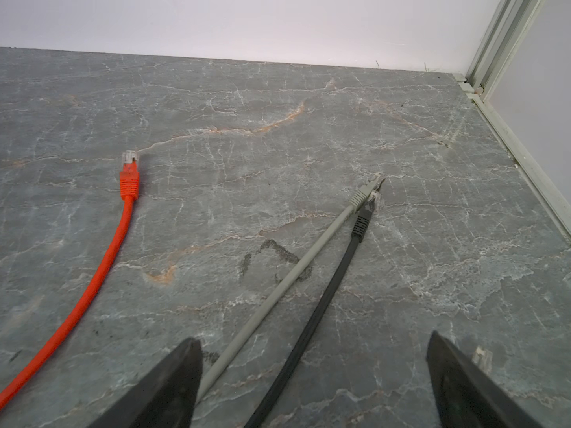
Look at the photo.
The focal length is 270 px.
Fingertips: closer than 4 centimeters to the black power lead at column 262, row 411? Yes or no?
no

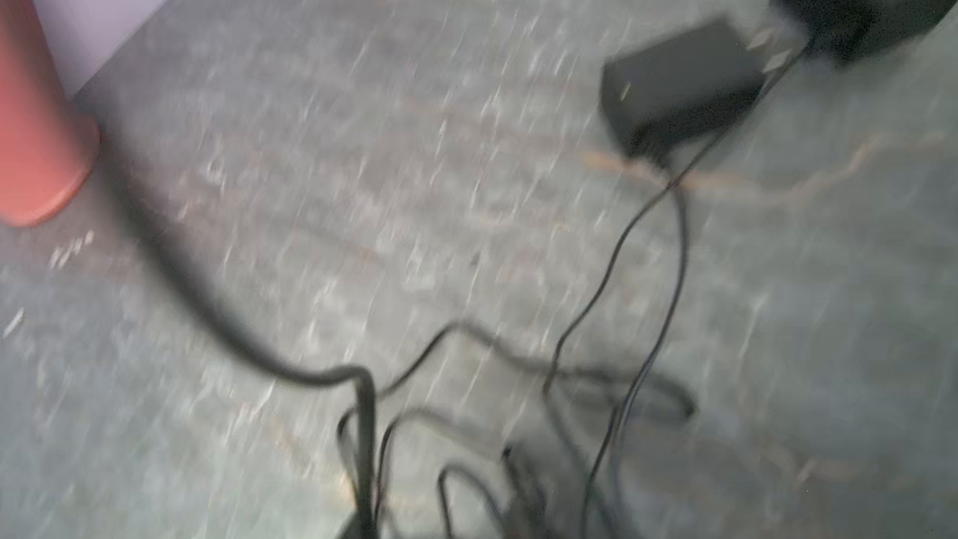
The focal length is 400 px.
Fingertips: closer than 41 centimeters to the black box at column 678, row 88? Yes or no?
yes

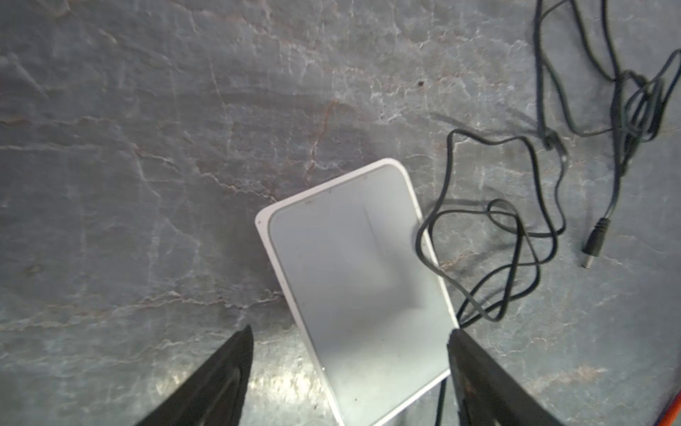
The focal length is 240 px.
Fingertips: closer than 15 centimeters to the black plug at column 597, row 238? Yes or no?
no

